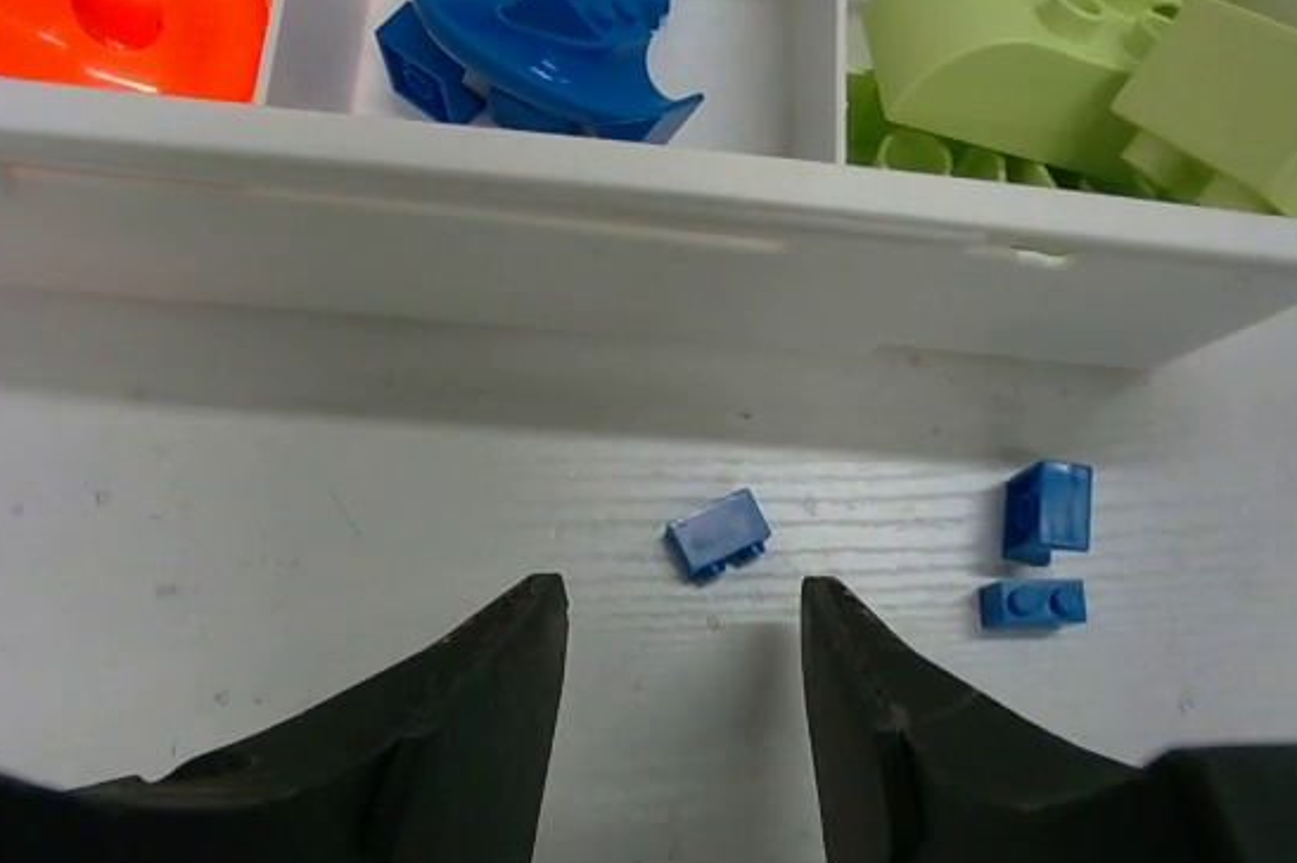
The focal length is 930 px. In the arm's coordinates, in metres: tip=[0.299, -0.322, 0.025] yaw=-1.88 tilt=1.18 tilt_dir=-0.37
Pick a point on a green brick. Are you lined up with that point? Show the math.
Green brick: at (1260, 114)
Going straight down, the gripper lands at: (686, 611)
Offset right in the picture ≈ 0.073 m
Offset up in the picture ≈ 0.058 m
Picture right, in the arm's axes = (cos(yaw), sin(yaw)) = (cos(-1.88), sin(-1.88)) = (-0.304, -0.953)
Picture up, in the arm's axes = (-sin(yaw), cos(yaw)) = (0.953, -0.304)
Move = offset right × picture right + offset up × picture up = 0.073 × (-0.304, -0.953) + 0.058 × (0.953, -0.304) = (0.033, -0.087) m
Target = tip + move = (0.299, -0.322) + (0.033, -0.087) = (0.332, -0.409) m
Length of the move = √(0.033² + (-0.087)²) = 0.093 m
Lined up (within 0.02 m)? 0.093 ≥ 0.02, so no
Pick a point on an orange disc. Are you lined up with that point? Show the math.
Orange disc: at (122, 1)
Going straight down, the gripper lands at: (686, 611)
Offset right in the picture ≈ -0.097 m
Offset up in the picture ≈ 0.096 m
Picture right, in the arm's axes = (cos(yaw), sin(yaw)) = (cos(-1.88), sin(-1.88)) = (-0.304, -0.953)
Picture up, in the arm's axes = (-sin(yaw), cos(yaw)) = (0.953, -0.304)
Move = offset right × picture right + offset up × picture up = -0.097 × (-0.304, -0.953) + 0.096 × (0.953, -0.304) = (0.121, 0.063) m
Target = tip + move = (0.299, -0.322) + (0.121, 0.063) = (0.420, -0.259) m
Length of the move = √(0.121² + 0.063²) = 0.136 m
Lined up (within 0.02 m)? 0.136 ≥ 0.02, so no
